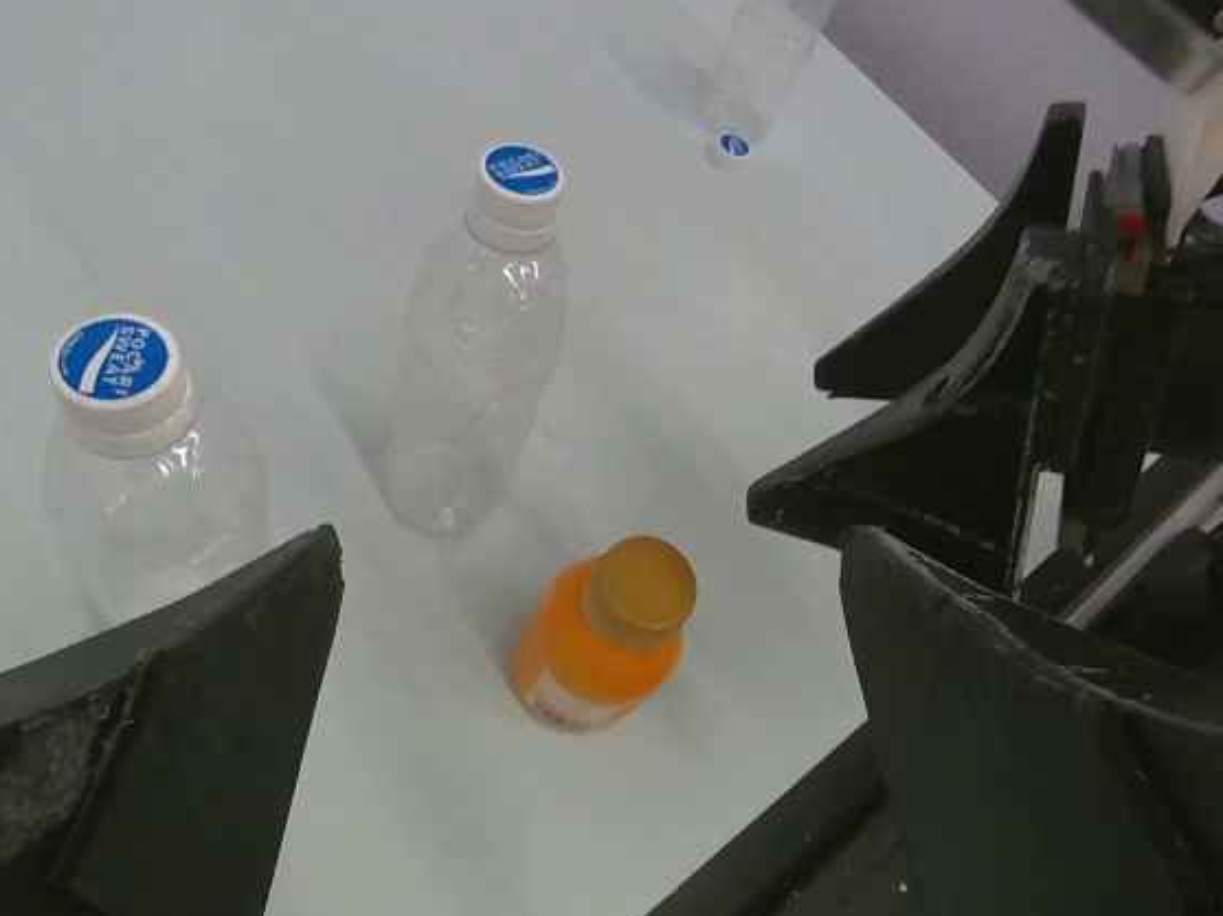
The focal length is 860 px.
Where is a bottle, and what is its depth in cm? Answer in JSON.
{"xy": [602, 644], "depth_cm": 32.9}
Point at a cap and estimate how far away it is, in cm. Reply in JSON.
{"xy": [119, 372], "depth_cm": 20.8}
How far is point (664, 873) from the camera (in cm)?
38.2
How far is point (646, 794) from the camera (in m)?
0.397
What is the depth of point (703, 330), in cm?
56.1
